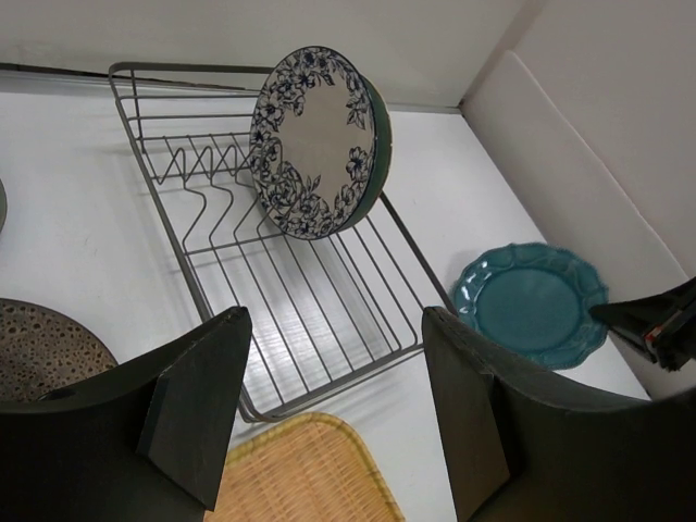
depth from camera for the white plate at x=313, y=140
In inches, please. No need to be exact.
roughly 19 inches
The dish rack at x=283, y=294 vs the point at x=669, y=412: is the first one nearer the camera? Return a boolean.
false
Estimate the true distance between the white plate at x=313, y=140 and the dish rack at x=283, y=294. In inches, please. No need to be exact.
roughly 7 inches
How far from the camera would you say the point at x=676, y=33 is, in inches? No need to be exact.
roughly 25 inches
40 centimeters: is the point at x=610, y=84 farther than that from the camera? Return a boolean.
true
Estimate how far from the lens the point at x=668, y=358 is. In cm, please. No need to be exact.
roughly 46 centimeters
